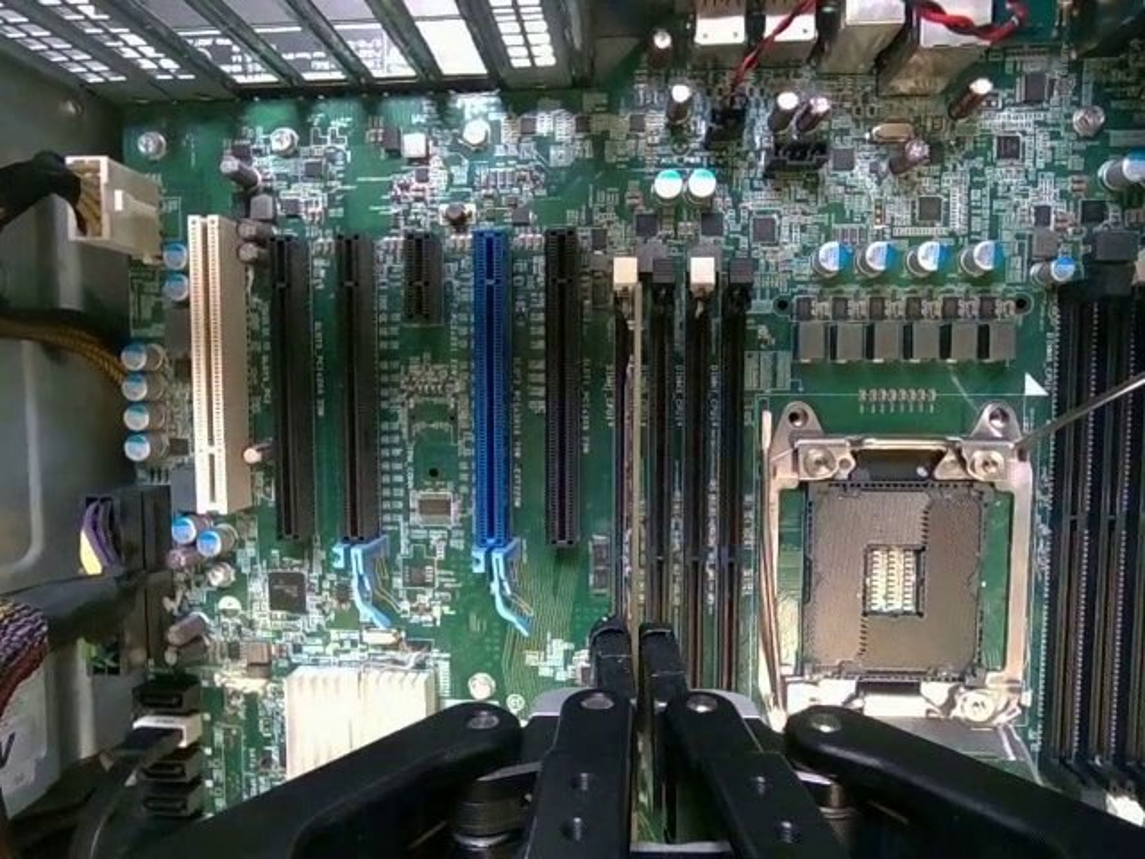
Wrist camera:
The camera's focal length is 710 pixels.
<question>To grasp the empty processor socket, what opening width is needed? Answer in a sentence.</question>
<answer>I'd estimate 4.8 cm.</answer>
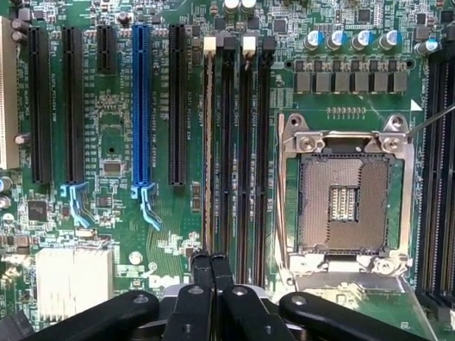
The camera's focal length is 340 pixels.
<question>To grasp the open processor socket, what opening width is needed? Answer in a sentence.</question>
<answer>I'd estimate 7.6 cm.</answer>
